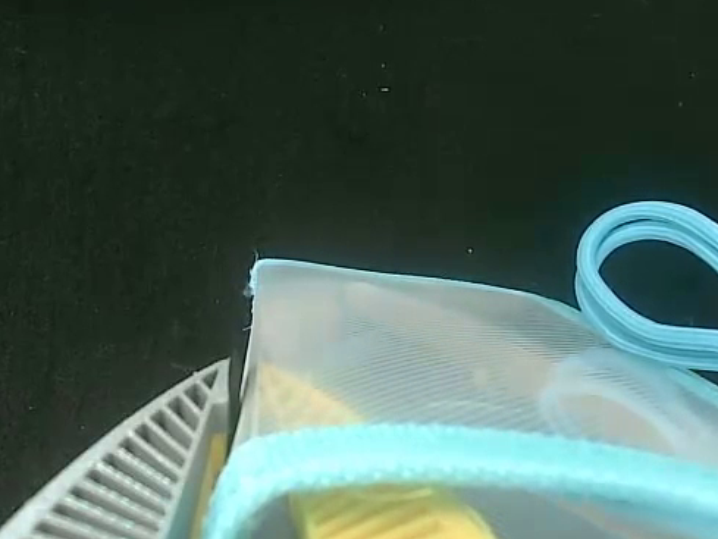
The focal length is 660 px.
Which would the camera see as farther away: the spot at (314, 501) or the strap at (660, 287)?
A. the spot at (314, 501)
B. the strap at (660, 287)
B.
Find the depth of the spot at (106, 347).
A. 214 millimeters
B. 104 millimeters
A.
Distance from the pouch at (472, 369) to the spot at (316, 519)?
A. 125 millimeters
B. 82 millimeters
A.
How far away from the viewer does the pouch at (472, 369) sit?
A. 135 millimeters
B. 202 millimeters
B.
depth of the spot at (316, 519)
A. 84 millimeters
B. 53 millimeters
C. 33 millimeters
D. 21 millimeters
A.
